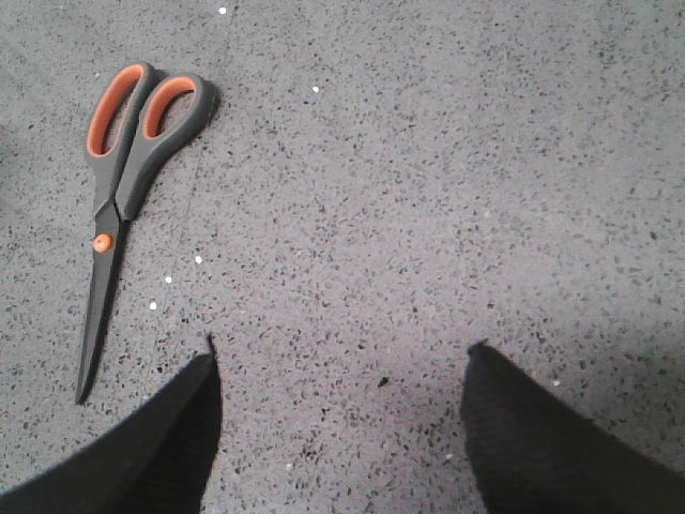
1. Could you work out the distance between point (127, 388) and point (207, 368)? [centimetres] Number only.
17.0
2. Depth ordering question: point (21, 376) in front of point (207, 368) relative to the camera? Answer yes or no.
no
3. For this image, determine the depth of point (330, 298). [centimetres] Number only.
23.7
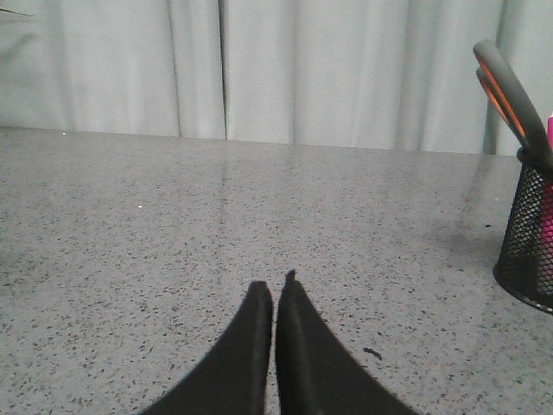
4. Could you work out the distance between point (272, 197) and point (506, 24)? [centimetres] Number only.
44.6
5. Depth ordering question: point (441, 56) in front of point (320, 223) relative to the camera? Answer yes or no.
no
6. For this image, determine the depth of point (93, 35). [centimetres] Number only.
60.5
